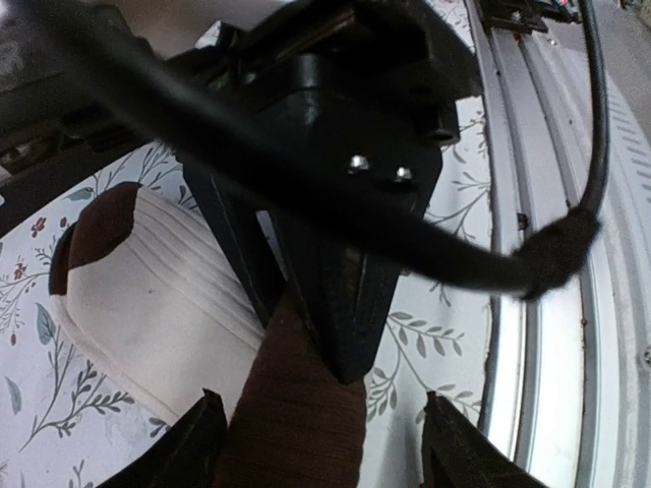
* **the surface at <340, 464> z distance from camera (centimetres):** 7.9
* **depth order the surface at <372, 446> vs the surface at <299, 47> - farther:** surface at <372, 446>
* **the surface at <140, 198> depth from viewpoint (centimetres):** 16.8
